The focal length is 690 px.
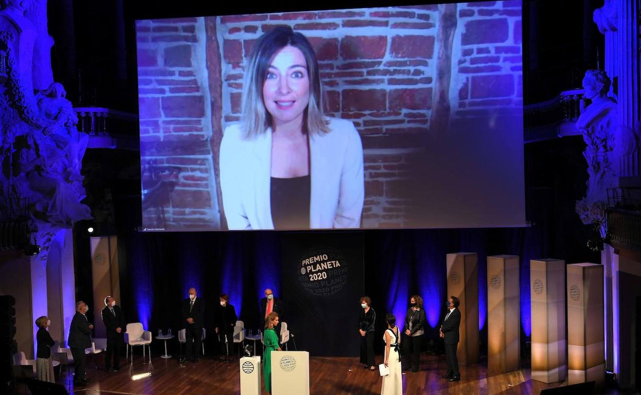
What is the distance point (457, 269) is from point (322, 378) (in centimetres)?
288

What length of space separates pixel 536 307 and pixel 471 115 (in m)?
3.18

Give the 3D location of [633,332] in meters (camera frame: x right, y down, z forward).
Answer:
(4.33, 1.86, 9.60)

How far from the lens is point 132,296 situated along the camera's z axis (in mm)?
13196

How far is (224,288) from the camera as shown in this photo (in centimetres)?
1290

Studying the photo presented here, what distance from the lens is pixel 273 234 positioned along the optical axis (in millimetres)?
12811

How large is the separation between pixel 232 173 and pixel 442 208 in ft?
11.6

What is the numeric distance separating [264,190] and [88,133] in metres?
3.82

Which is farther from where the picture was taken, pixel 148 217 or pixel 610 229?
pixel 148 217

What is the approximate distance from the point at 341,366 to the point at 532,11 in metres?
8.01

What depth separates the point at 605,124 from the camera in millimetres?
10589

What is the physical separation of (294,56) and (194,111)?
1.93m

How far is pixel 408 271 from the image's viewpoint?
12.7m

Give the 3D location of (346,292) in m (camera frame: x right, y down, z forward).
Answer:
(0.45, 1.66, 12.04)

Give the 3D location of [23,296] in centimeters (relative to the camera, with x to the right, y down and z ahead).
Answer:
(-474, 159, 1104)

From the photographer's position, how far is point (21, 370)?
1027 cm

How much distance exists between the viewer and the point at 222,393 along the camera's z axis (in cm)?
1018

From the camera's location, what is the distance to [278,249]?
1286cm

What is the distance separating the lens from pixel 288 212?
11.5 m
